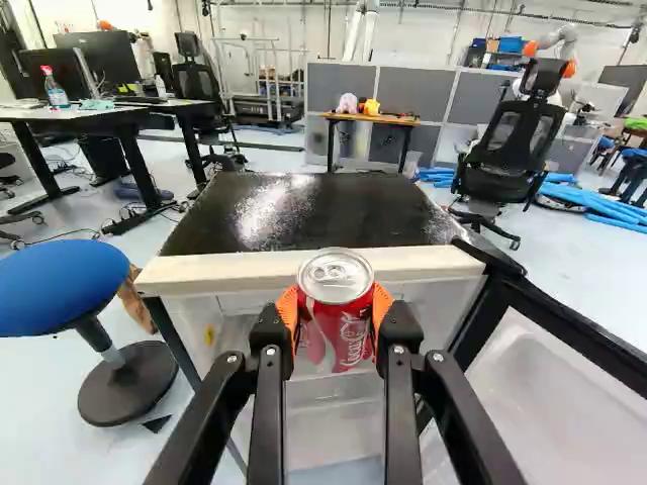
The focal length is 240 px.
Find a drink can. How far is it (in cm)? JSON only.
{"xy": [339, 318], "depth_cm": 16.7}
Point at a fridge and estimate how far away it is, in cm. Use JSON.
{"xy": [304, 216], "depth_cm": 40.9}
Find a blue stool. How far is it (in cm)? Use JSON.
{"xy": [61, 288], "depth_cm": 51.3}
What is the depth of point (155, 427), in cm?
78.8
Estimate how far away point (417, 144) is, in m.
2.95
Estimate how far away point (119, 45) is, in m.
1.55
